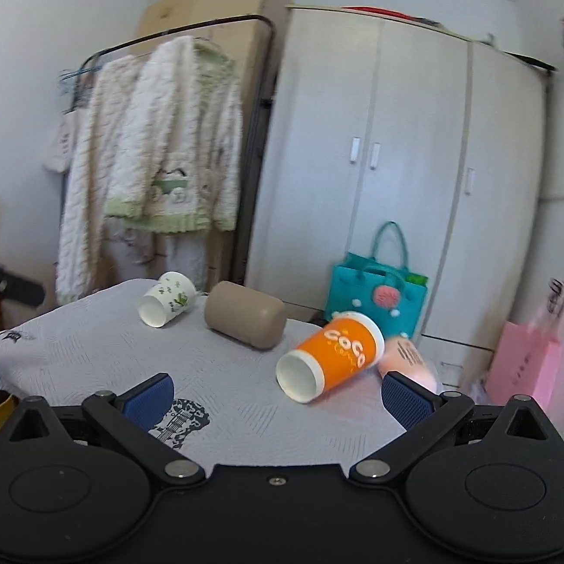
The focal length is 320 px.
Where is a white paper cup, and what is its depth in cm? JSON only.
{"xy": [172, 296], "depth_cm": 47.0}
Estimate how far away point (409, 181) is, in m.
1.01
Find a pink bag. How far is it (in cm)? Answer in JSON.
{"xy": [529, 351], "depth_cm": 74.2}
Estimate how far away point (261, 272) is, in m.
1.23
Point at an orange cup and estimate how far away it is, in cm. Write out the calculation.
Location: (350, 343)
Endpoints: (316, 333), (343, 381)
Size in pixels = √((343 − 316)² + (381 − 333)²) = 55 px
Actual size ≈ 6.7 cm
Depth = focal length × actual size / size in pixels = 320 × 6.7 / 55 = 39.0 cm
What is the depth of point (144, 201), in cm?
80.7
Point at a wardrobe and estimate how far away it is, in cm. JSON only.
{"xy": [408, 124], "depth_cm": 94.7}
